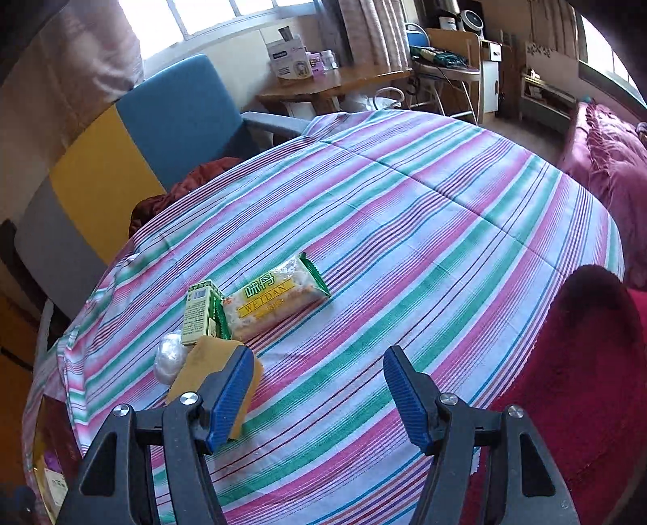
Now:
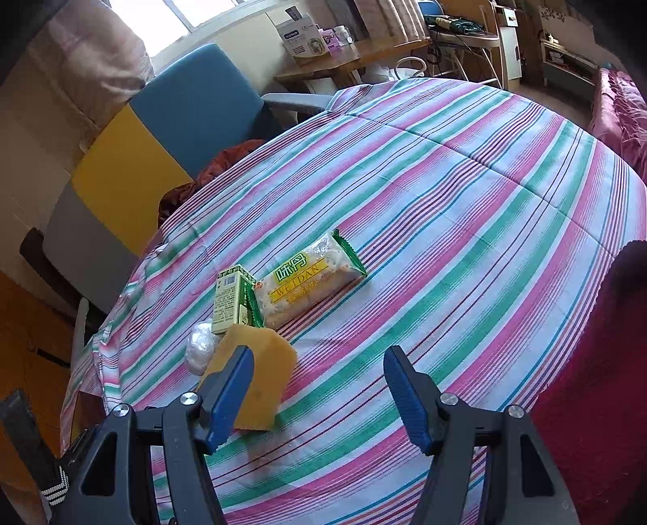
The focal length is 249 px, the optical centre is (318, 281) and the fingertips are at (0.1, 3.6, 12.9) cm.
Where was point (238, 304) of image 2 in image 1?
[208, 317]
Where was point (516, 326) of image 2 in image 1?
[469, 343]
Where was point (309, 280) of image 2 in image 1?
[276, 298]
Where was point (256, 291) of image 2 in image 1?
[225, 306]
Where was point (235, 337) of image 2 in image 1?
[207, 348]
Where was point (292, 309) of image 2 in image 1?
[259, 325]
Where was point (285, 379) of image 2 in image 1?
[252, 390]
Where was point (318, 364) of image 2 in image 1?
[283, 377]
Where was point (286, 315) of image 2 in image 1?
[252, 330]
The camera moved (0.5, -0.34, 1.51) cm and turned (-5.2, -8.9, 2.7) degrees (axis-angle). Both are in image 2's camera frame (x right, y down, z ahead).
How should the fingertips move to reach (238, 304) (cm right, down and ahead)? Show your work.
Match in image 1: (208, 317)
Lens distortion: too large to triangulate
Depth by eye: about 22.5 cm
Right of the camera: about -7.5 cm
Down from the camera: about 2.2 cm
Offset = (right, down, depth) - fingertips = (-7.5, 2.2, 22.5) - (0.1, 3.6, 12.9) = (-7.6, -1.4, 9.6) cm
Between the fingers? no
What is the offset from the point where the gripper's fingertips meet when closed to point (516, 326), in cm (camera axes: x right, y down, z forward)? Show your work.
Match in image 1: (469, 343)
Lens distortion: too large to triangulate
Depth by eye: about 13.5 cm
Right of the camera: about 14.3 cm
Down from the camera: about 3.2 cm
Offset = (right, down, depth) - fingertips = (14.3, 3.2, 13.5) - (0.1, 3.6, 12.9) = (14.2, -0.4, 0.6) cm
Between the fingers? no
